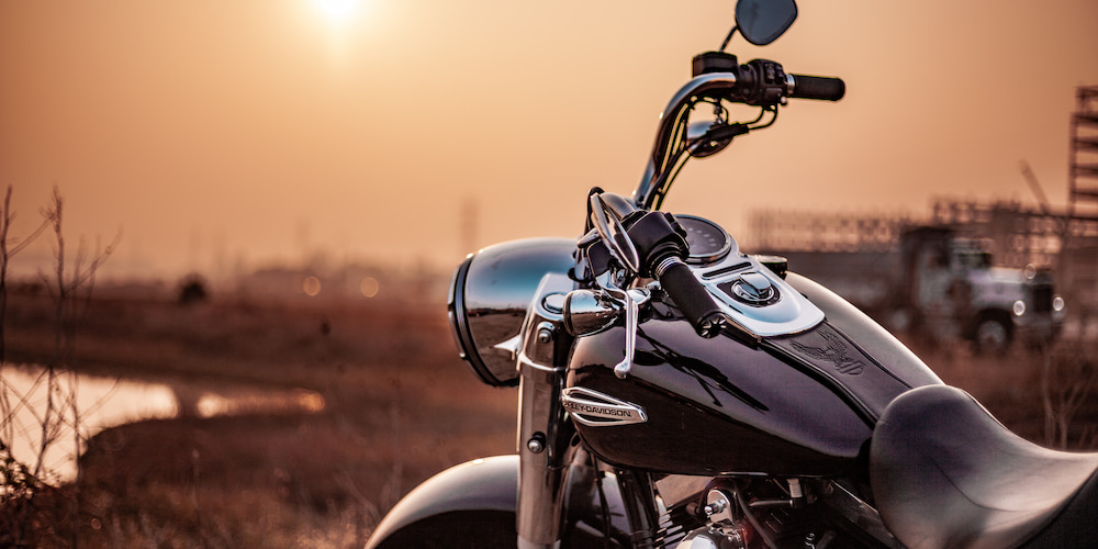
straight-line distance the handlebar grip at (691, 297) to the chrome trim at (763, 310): 0.5 ft
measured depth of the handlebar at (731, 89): 5.4 ft
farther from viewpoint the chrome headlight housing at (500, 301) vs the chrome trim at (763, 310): the chrome headlight housing
